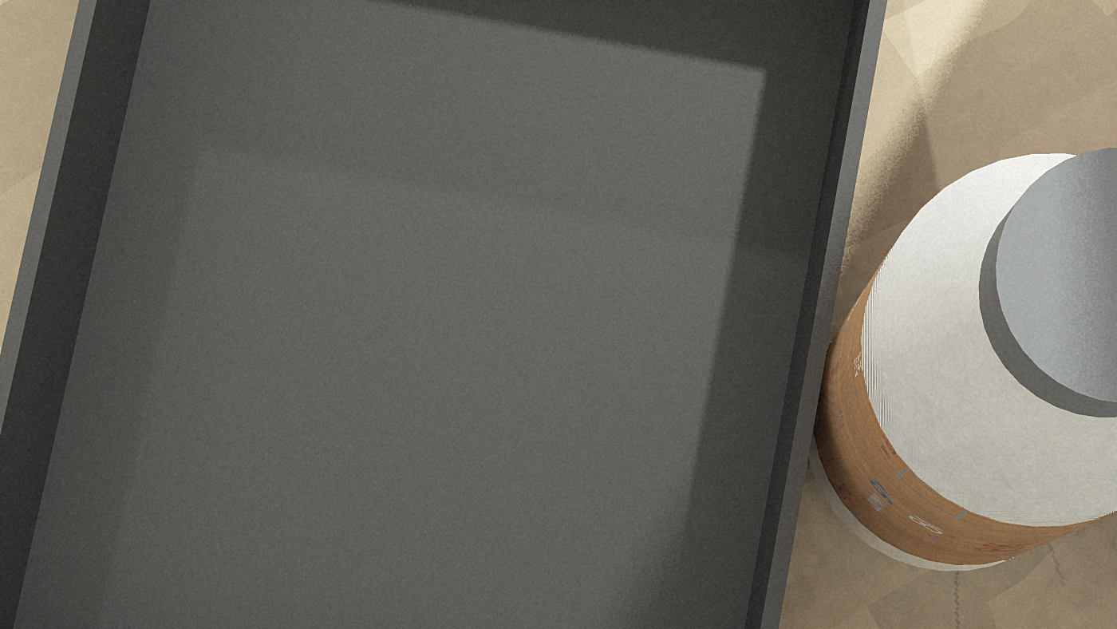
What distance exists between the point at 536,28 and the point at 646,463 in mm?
76

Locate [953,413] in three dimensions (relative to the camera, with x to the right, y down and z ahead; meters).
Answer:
(0.050, 0.012, 0.344)

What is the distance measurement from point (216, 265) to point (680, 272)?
7.8 centimetres

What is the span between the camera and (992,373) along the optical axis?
0.333 metres

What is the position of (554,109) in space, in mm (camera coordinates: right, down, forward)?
(-1, -35, 461)

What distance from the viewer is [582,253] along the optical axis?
45.7cm

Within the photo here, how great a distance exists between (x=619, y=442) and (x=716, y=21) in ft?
0.242

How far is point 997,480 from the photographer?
0.349 metres

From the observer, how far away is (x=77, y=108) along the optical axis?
1.388 ft

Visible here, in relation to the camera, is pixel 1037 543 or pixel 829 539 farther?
pixel 829 539

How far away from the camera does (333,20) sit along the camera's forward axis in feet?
1.520

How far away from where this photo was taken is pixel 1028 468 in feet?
1.129

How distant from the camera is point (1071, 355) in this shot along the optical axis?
0.313 metres

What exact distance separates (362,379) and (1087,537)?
123 millimetres

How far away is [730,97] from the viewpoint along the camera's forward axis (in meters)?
0.461

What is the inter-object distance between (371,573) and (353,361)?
0.035 m

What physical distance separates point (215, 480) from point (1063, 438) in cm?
16.6

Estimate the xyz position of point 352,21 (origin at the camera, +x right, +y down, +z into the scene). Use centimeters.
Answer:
(-3.5, -5.0, 46.3)

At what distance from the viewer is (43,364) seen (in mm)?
432

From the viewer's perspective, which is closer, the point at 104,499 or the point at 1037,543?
the point at 1037,543
